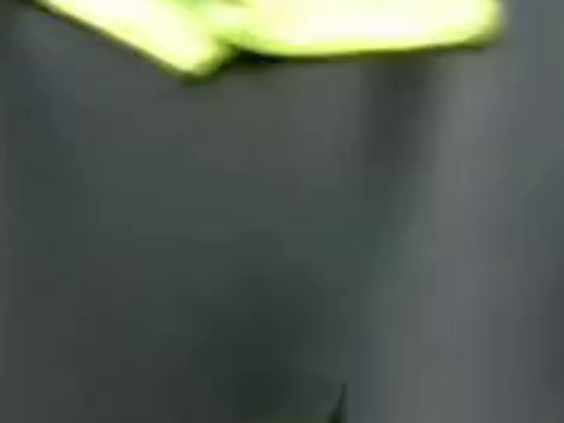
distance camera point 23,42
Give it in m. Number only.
0.439
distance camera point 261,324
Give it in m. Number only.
0.312
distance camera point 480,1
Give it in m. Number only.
0.444
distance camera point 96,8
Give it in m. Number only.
0.452
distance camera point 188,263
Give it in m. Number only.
0.335
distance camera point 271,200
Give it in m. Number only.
0.358
